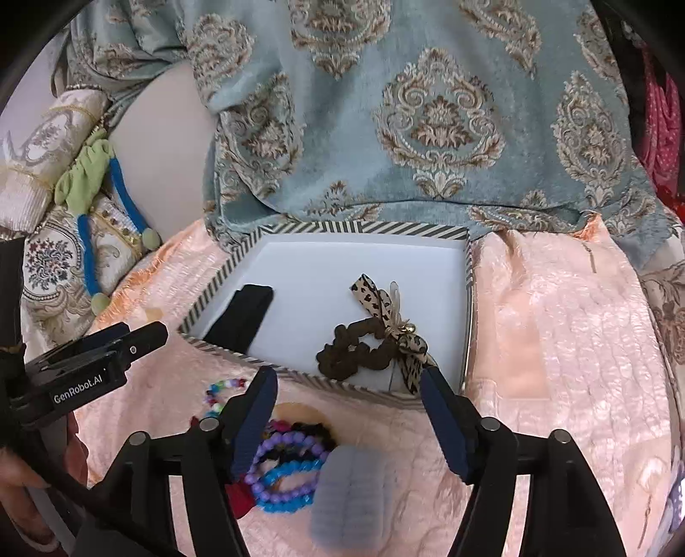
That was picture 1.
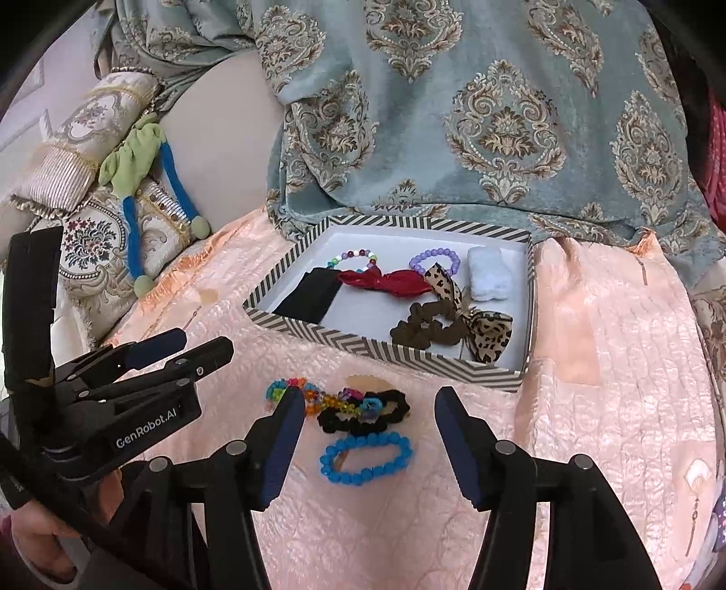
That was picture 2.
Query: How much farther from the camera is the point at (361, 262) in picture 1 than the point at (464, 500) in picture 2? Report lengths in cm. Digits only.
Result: 18.2
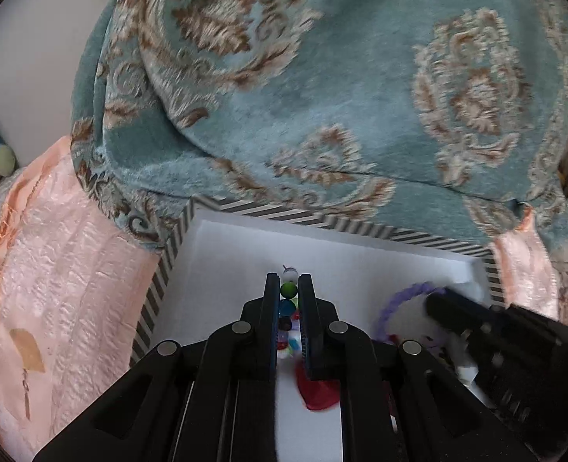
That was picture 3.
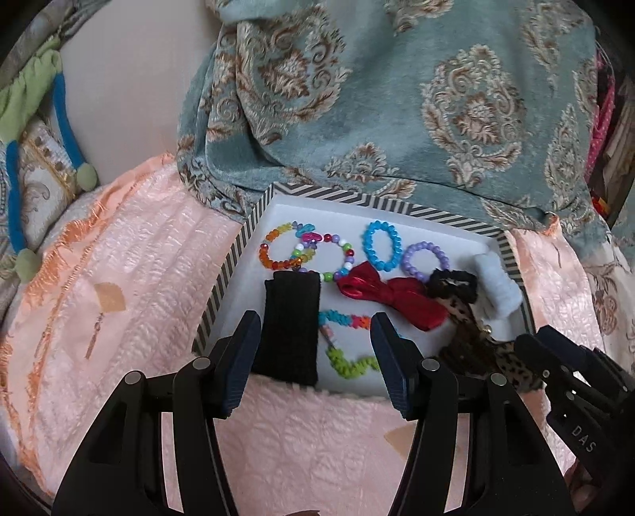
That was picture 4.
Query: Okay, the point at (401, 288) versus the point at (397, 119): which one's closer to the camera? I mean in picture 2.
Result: point at (401, 288)
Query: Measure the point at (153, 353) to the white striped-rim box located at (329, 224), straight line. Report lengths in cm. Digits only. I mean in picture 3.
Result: 16.8
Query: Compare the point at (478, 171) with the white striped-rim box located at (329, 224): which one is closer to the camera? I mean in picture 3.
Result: white striped-rim box located at (329, 224)
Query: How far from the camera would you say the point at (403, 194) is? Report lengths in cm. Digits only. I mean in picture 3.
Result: 24.3
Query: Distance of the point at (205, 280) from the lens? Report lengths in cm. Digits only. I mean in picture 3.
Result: 18.6
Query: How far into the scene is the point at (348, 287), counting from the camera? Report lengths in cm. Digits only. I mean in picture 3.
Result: 19.8
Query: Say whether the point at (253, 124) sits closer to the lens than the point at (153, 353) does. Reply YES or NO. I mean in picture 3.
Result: NO
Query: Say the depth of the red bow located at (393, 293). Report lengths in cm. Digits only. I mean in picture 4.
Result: 22.0
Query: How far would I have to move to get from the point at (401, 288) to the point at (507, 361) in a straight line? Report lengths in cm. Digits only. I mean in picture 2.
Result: 13.7
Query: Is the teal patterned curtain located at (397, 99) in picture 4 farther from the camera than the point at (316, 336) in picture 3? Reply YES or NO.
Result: YES
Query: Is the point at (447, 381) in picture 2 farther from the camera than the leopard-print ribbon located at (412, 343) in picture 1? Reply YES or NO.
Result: YES
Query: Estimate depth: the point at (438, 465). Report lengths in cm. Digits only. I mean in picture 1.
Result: 16.8
